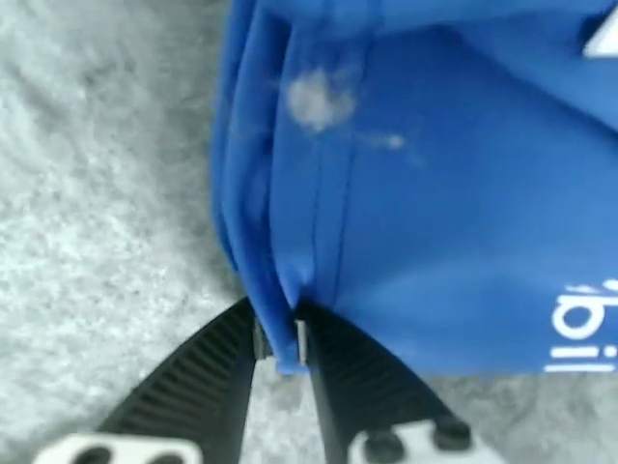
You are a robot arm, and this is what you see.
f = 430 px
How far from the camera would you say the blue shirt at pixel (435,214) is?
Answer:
The depth is 106 mm.
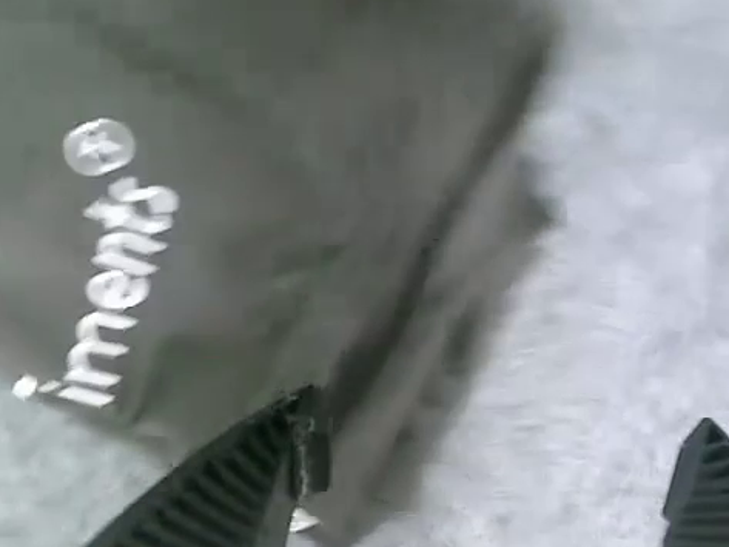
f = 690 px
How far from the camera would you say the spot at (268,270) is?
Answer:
The depth is 193 mm.
